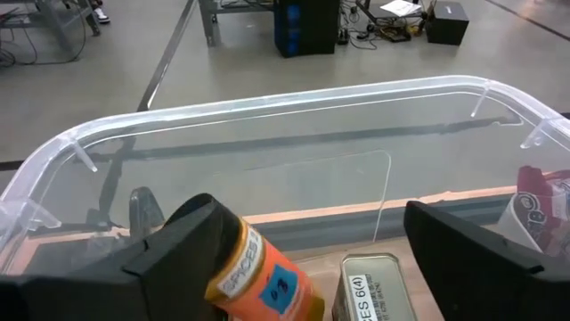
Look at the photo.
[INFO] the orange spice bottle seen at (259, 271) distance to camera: 15.5 centimeters
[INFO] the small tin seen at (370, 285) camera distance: 14.7 centimeters
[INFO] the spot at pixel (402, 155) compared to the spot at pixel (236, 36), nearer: The spot at pixel (402, 155)
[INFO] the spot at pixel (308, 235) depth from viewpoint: 25.7 centimeters
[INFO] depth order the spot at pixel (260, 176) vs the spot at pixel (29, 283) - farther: The spot at pixel (260, 176)
